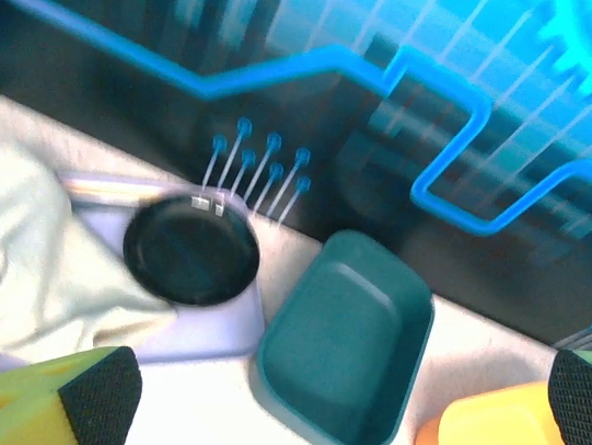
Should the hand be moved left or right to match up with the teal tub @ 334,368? Left.
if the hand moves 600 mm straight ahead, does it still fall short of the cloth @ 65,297 No.
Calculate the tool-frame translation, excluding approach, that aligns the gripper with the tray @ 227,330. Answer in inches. Left: 5.0 in and down: 9.8 in.
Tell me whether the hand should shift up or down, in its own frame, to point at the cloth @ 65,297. Down.
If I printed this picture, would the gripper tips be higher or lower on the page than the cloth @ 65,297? Lower.
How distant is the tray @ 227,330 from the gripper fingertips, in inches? Around 15.7 in.
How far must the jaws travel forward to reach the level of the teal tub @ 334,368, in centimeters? Around 29.1 cm.
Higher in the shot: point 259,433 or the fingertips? The fingertips.
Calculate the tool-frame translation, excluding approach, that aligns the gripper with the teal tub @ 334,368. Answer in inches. Left: 0.4 in and down: 12.2 in.
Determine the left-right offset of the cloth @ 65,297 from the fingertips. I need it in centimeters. Left: 25.3 cm.
